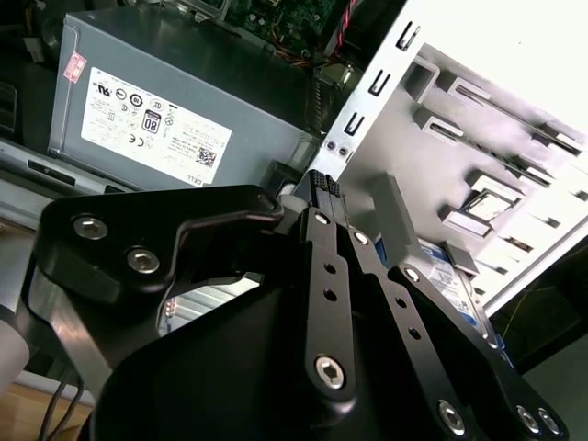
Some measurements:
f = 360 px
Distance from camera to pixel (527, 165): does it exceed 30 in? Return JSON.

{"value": false}

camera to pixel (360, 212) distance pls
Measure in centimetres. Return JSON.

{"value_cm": 39.9}

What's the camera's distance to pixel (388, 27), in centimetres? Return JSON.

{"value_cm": 15.8}

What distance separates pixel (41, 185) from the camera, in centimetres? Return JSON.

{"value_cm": 21.4}

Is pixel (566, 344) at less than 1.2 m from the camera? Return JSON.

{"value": false}

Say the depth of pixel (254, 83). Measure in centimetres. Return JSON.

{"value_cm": 22.3}

